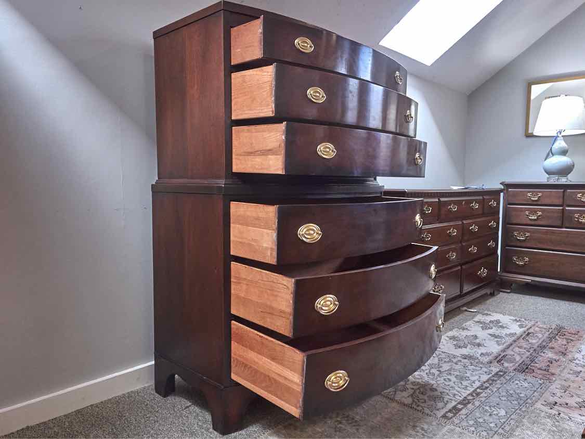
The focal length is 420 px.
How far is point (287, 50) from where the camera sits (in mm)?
1026

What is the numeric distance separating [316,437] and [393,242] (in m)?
0.58

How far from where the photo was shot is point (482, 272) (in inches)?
101

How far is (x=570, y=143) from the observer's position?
10.0 ft

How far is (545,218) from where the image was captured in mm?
2684

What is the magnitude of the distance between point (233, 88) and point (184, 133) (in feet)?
0.78

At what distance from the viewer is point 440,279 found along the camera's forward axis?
84.7 inches

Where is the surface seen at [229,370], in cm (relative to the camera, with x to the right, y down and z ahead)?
(-17, 40, 114)

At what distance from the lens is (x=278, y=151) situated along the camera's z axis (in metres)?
0.98

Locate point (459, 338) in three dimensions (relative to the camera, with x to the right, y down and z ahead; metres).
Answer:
(0.78, 0.55, 1.97)

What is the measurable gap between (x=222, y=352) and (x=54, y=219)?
64cm

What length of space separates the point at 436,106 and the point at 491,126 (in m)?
0.65

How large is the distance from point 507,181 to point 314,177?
2.45 m

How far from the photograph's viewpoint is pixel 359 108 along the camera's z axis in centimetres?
113

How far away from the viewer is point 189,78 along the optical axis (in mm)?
1202

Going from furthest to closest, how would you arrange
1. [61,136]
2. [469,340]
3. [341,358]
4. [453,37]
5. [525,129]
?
[525,129]
[453,37]
[469,340]
[61,136]
[341,358]

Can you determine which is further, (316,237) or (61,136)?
(61,136)

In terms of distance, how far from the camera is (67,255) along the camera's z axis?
129 cm

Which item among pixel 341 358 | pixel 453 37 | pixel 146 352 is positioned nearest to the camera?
pixel 341 358

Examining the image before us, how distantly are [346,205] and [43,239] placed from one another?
880 mm

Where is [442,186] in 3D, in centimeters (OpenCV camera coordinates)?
(116, -25, 327)

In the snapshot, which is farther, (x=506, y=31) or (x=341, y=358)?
(x=506, y=31)
